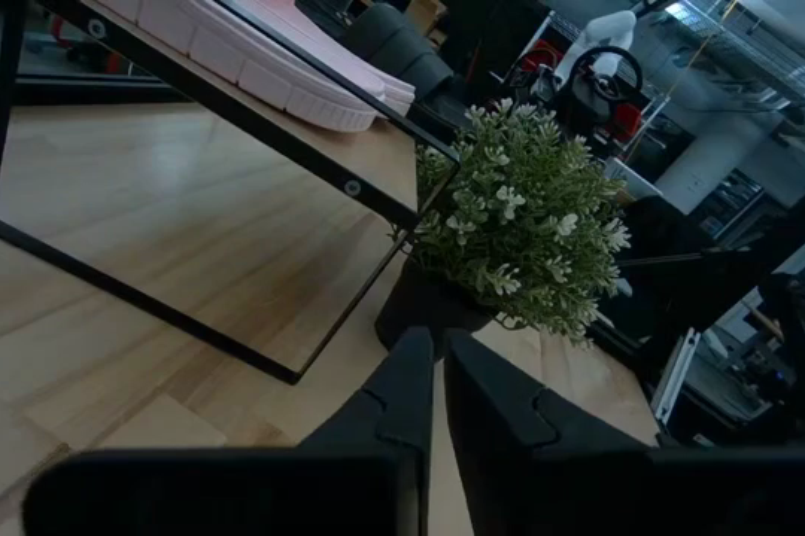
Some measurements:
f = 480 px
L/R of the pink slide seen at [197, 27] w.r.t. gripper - left
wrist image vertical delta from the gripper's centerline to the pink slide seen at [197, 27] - 3.4 inches up
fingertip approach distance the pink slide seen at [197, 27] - 5.9 inches
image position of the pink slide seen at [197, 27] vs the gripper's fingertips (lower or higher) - higher
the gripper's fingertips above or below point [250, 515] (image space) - above
